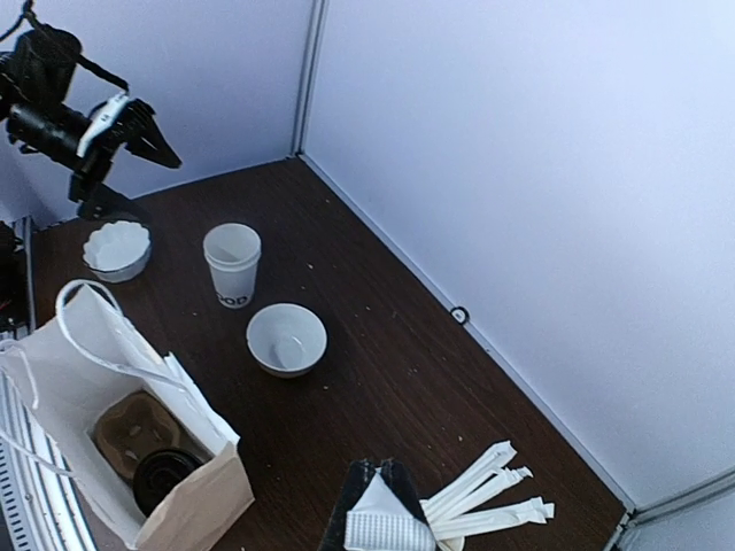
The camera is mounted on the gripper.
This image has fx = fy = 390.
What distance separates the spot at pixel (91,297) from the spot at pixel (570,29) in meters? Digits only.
0.650
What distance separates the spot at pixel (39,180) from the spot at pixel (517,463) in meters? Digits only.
1.080
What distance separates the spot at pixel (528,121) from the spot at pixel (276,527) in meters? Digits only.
0.668
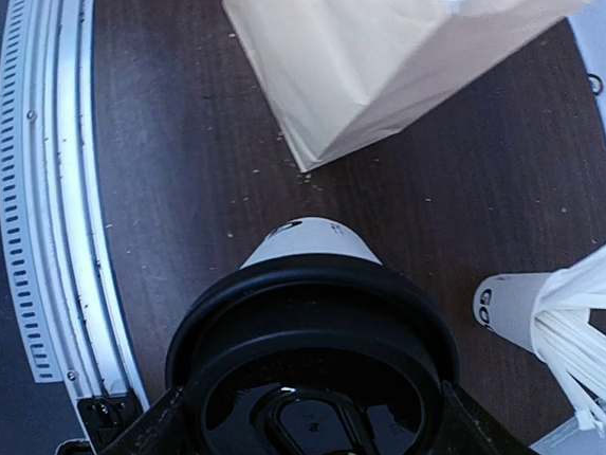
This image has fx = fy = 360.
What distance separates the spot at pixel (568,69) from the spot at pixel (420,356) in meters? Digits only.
0.571
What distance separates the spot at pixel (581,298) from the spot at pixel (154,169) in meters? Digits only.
0.408
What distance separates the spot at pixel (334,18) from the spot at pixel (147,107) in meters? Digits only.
0.246
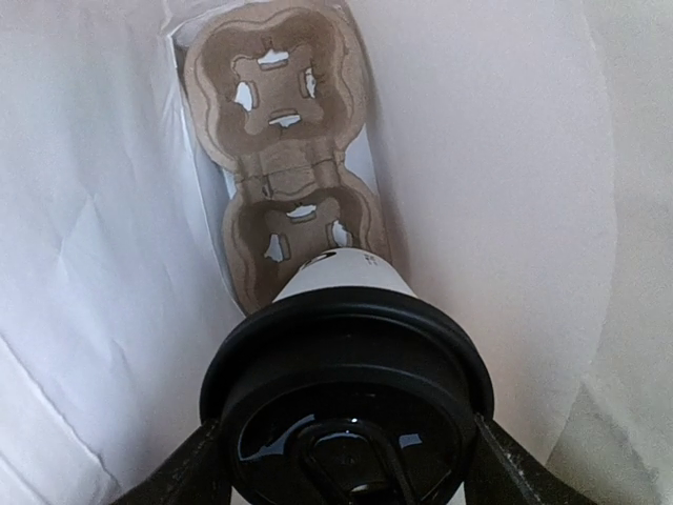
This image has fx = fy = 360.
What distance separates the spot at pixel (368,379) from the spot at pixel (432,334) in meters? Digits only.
0.024
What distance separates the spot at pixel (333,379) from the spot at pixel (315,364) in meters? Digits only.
0.005
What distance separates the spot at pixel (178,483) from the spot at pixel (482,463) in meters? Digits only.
0.074
